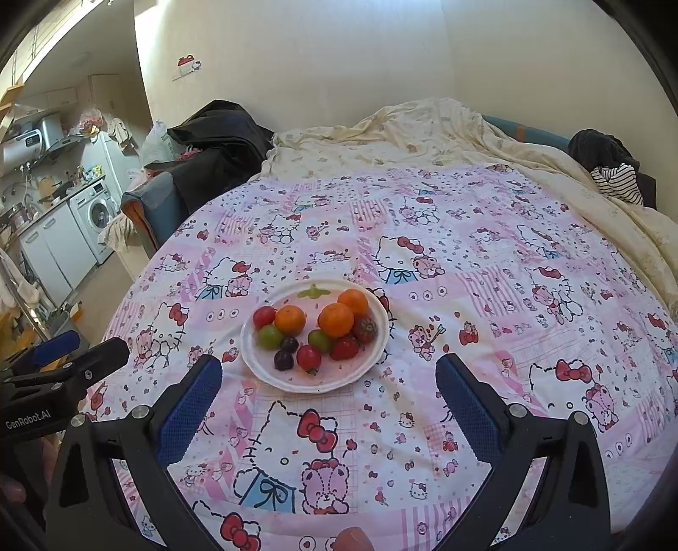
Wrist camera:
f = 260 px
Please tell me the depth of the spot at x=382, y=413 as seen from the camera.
Roughly 9.9in
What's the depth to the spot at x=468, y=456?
Roughly 7.0in
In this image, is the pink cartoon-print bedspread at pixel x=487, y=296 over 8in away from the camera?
Yes
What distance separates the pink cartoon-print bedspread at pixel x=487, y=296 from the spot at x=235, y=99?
Roughly 66.9in
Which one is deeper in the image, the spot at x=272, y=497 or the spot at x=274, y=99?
The spot at x=274, y=99
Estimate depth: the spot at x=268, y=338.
Roughly 13.2in
